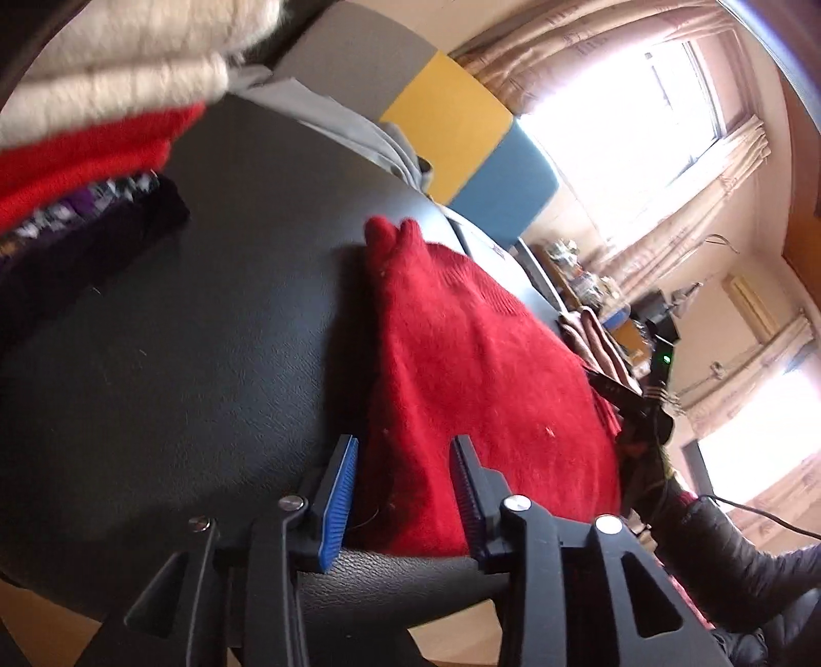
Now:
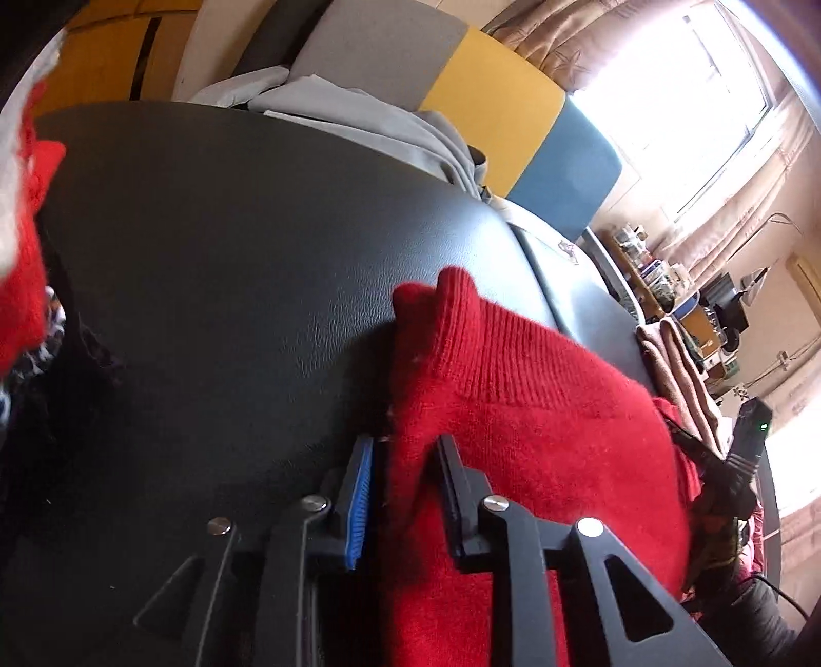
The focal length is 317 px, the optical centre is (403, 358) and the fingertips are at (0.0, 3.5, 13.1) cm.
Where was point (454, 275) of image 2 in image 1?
[412, 223]
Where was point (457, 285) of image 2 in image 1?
[415, 229]
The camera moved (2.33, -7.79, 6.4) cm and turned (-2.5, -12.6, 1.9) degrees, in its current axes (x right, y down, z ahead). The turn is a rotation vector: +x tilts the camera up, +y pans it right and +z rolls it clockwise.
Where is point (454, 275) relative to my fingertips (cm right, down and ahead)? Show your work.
In image 1: (412, 223)
Lens distortion: too large to triangulate
Depth by eye ≈ 16.2 cm
Right of the camera ≈ 2.7 cm
Down from the camera ≈ -4.4 cm
From the fingertips = (right, down, depth) − fingertips = (2.7, -4.4, 16.2) − (0.0, 3.5, 13.1) = (2.7, -7.9, 3.1) cm
Would closing now pinch that exact spot? no
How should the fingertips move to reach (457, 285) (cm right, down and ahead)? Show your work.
In image 1: (415, 229)
Lens distortion: too large to triangulate
Depth by eye ≈ 15.8 cm
Right of the camera ≈ 2.7 cm
Down from the camera ≈ -3.8 cm
From the fingertips = (right, down, depth) − fingertips = (2.7, -3.8, 15.8) − (0.0, 3.5, 13.1) = (2.7, -7.3, 2.7) cm
Would closing now pinch that exact spot? no
